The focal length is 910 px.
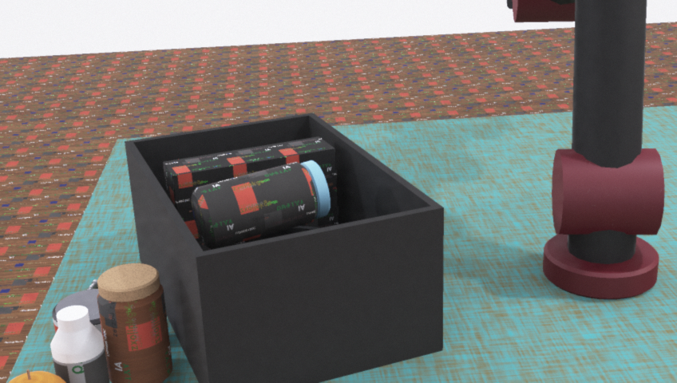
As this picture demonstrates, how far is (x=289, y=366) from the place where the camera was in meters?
0.927

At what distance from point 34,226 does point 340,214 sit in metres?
2.063

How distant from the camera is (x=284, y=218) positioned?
0.992 metres

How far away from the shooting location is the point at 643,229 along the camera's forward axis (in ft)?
3.532

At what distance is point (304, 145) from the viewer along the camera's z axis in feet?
3.736

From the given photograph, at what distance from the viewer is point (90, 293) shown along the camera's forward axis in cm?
107.8

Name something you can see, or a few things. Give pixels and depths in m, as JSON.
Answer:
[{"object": "bottle", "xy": [78, 348], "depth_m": 0.884}]

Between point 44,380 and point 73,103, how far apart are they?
370.8 centimetres

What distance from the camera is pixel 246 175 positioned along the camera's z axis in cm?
99.9

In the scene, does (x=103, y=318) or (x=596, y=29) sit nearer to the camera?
(x=103, y=318)

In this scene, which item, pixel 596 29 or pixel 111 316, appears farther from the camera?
pixel 596 29

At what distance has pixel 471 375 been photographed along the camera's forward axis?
95.1 cm

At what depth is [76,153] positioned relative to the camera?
367.6 cm

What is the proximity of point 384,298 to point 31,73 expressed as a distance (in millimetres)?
4445

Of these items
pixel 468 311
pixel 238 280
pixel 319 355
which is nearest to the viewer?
pixel 238 280

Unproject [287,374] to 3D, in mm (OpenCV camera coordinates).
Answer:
(-53, 187, 930)

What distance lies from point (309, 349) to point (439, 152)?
735mm

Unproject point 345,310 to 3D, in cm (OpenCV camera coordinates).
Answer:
(0.7, 12.2, 93.1)
